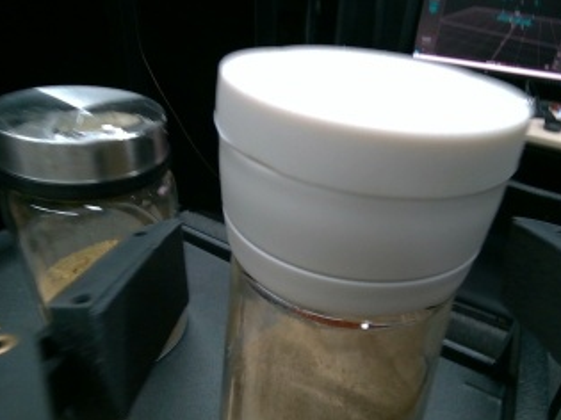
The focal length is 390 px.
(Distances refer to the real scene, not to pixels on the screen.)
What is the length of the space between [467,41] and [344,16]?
1.691ft

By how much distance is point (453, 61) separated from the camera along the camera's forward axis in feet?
5.17

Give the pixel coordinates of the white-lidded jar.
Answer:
[358, 264]

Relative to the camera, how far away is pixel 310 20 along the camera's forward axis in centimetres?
162.8

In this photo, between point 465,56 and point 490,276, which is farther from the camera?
point 465,56

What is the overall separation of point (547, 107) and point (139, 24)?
151.5 cm

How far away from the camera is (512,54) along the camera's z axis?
4.858 ft

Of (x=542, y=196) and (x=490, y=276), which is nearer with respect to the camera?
(x=542, y=196)

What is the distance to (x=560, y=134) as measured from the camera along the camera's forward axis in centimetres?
120.2

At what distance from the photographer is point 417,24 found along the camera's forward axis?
1.58 meters

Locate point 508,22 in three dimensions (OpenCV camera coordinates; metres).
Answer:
(0.889, -0.733, 1.438)

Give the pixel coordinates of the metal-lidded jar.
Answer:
(77, 175)

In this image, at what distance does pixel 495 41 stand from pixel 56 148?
172.3cm

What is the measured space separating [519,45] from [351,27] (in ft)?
2.21

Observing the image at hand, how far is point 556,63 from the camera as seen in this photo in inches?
56.25

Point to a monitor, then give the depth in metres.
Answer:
[508,31], 1.451 metres

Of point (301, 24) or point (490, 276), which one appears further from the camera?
point (301, 24)

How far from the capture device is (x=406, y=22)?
5.266 feet

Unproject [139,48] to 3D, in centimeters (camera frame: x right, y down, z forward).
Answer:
(-48.1, -55.5, 136.4)

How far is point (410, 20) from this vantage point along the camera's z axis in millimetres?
1593
